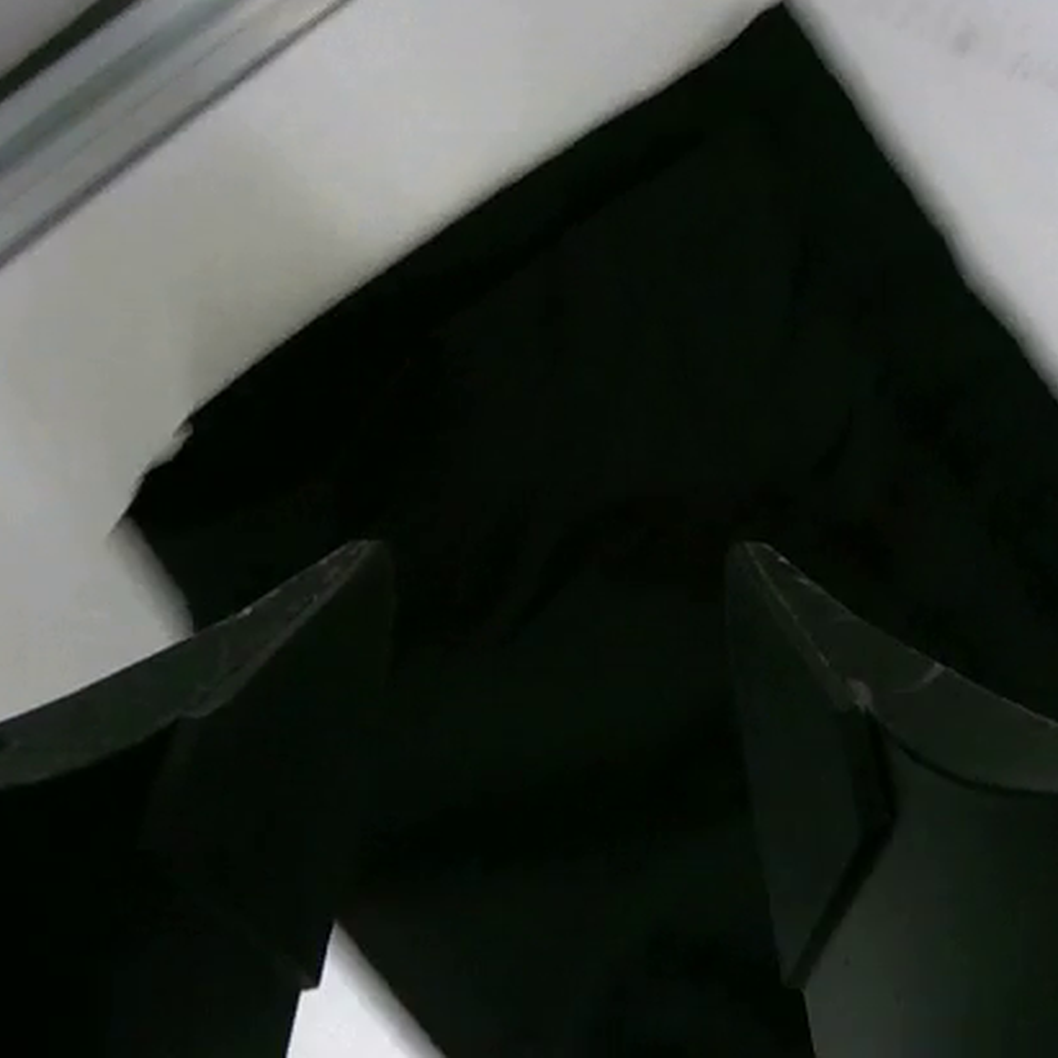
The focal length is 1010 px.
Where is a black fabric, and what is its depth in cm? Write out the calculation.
Position in the image: (704, 335)
Edge pixels: (380, 810), (1029, 363)
Apparent size = √((1029 − 380)² + (810 − 363)²) = 788 px
Physical size ≈ 22.5 cm
Depth = focal length × physical size ÷ apparent size = 1010 × 22.5 ÷ 788 = 28.8 cm
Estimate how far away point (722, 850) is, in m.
0.278
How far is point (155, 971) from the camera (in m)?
0.072
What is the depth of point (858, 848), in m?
0.080
